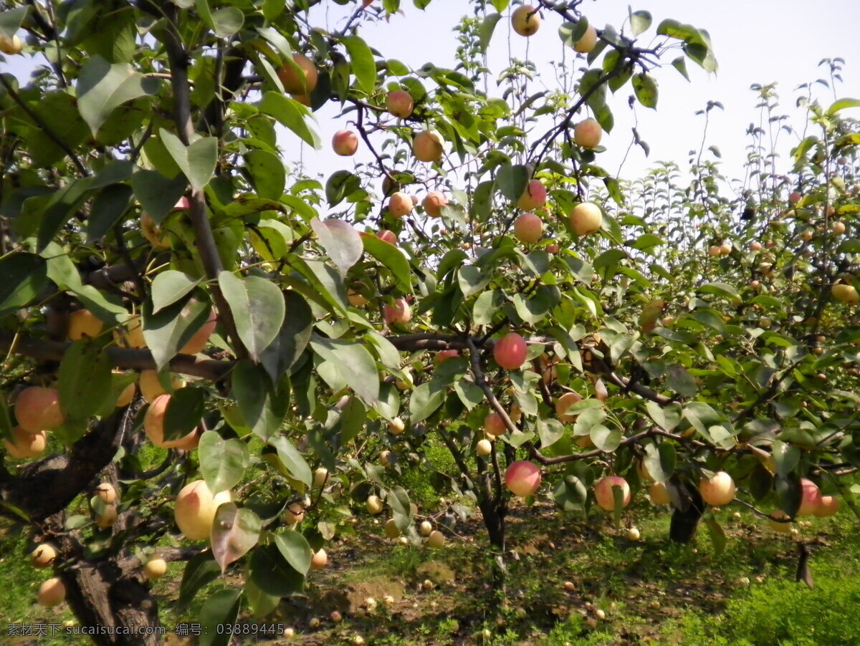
Input: what's the real distance the red blushed pear at <159, 427> to the green leaf at <289, 336>
Measure in m. Tell me briefly.
Output: Roughly 0.339 m in a straight line.
Input: Which is at a greater distance from the camera, the red blushed pear at <159, 427> or the green leaf at <289, 336>? Answer in a sentence.
Output: I'd go with the red blushed pear.
Input: Need the closer of pixel <165, 117> and pixel <603, 60> to the camera. Answer in a sentence.
Output: Pixel <165, 117> is closer.
Input: distance from pixel <124, 87> to pixel <88, 81> (m)? Tell me briefly.
Output: 0.030 m
Input: Find the distance between pixel <124, 87> and the camera. Measure in m. Tell me briefly.
Output: Roughly 0.690 m from the viewpoint.
Input: Along the viewing direction, how far away is pixel <88, 81> (m)? Answer in a sentence.
Output: I'd estimate 0.676 m.
